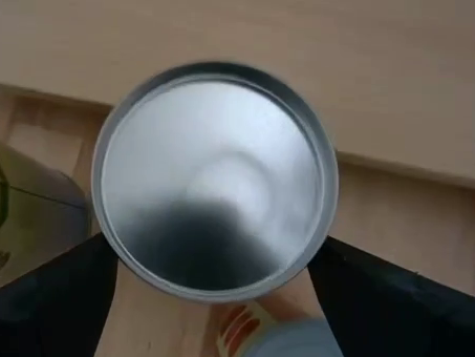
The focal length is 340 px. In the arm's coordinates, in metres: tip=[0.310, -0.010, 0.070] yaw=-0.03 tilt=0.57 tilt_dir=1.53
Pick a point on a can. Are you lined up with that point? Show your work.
Can: at (215, 194)
Going straight down, the gripper lands at: (220, 251)
Offset right in the picture ≈ -0.003 m
Offset up in the picture ≈ 0.013 m
Picture right, in the arm's axes = (cos(yaw), sin(yaw)) = (cos(-0.03), sin(-0.03)) = (1.000, -0.030)
Picture up, in the arm's axes = (-sin(yaw), cos(yaw)) = (0.030, 1.000)
Move = offset right × picture right + offset up × picture up = -0.003 × (1.000, -0.030) + 0.013 × (0.030, 1.000) = (-0.003, 0.013) m
New position = tip + move = (0.310, -0.010) + (-0.003, 0.013) = (0.307, 0.003) m
Distance to move = √((-0.003)² + 0.013²) = 0.013 m
Lined up (within 0.02 m)? 0.013 < 0.02, so yes
